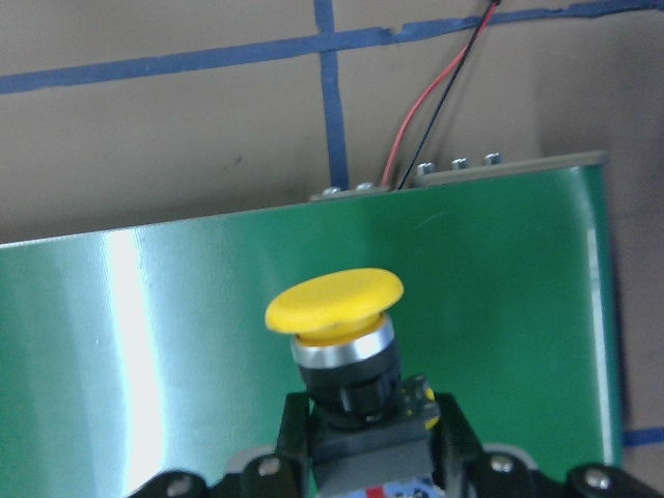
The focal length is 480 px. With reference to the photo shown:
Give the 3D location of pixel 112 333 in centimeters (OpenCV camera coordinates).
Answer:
(-9.9, 3.8, 21.0)

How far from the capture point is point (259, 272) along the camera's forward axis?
0.205 meters

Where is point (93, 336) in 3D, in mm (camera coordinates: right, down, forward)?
(-107, 40, 210)

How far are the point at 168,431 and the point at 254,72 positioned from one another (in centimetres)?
19.0

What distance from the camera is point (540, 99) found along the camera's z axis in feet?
0.871

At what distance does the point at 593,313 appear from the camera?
0.204 metres

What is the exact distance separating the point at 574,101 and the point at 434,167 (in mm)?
85

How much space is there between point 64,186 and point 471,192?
0.227m

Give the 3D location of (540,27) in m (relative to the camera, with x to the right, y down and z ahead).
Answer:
(0.111, -0.120, 0.262)

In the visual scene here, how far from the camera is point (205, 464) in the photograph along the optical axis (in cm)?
21.3

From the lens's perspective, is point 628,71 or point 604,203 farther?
point 628,71

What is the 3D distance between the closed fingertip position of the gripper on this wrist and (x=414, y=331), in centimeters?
5.6

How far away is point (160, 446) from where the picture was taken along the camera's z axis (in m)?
0.213

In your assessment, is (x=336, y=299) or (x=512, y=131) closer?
(x=336, y=299)

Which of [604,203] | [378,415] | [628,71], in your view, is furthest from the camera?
[628,71]

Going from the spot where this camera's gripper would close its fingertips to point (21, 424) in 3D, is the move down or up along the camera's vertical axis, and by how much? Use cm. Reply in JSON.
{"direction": "down", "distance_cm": 2.1}

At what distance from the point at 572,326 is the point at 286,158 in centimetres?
16.8

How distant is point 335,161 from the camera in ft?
0.889

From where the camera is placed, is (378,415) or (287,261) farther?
(287,261)

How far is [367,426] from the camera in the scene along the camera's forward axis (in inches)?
5.37

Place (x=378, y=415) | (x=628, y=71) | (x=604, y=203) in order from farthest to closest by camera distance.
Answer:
(x=628, y=71)
(x=604, y=203)
(x=378, y=415)

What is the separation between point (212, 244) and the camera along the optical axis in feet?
0.670

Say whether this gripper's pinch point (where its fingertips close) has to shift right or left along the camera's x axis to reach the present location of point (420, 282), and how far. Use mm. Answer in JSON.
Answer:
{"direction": "right", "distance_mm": 24}

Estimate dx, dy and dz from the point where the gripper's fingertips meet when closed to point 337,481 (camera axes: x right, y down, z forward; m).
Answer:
(-0.011, 0.008, -0.023)

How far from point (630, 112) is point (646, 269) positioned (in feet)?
0.291

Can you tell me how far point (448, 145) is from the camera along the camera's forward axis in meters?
0.269

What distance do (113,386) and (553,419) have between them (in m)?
0.193
